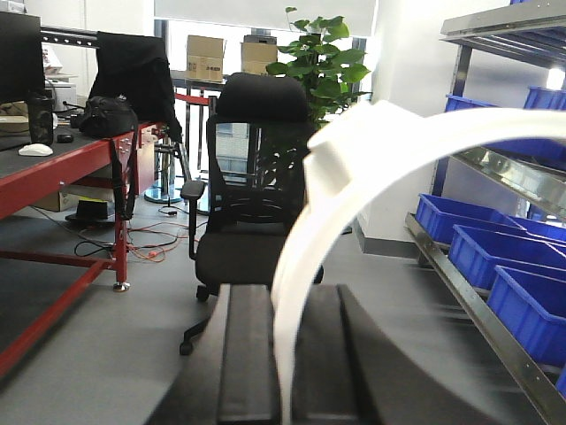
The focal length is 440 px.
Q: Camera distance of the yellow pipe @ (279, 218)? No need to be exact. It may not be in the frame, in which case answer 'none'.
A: none
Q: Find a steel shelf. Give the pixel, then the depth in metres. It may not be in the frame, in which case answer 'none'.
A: (478, 302), 1.6 metres
